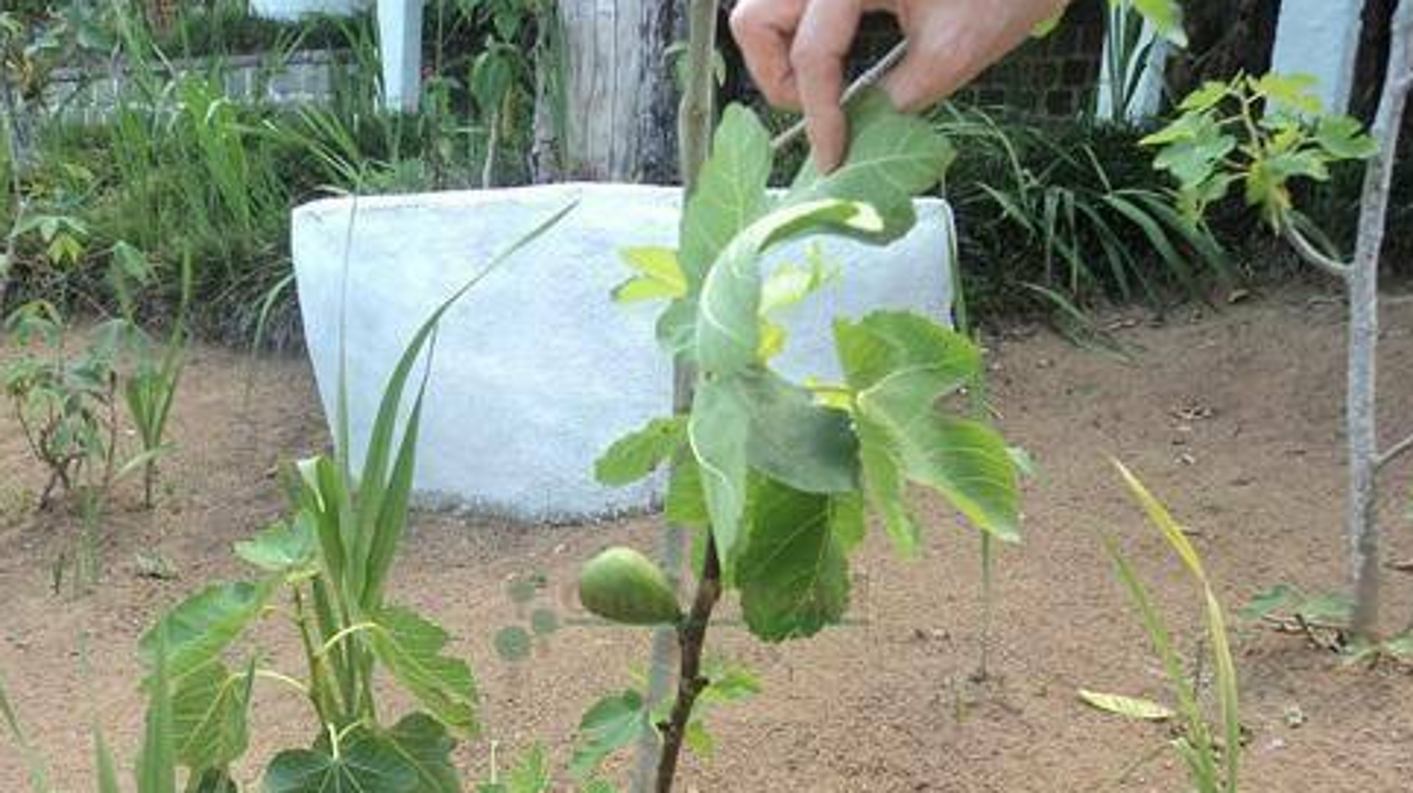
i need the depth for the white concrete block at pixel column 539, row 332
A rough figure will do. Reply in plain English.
Depth: 152 centimeters.

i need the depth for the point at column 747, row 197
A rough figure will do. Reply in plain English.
Depth: 60 centimeters.

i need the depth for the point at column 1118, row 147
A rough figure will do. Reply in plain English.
Depth: 210 centimeters.

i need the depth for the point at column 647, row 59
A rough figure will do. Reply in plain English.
Depth: 177 centimeters.

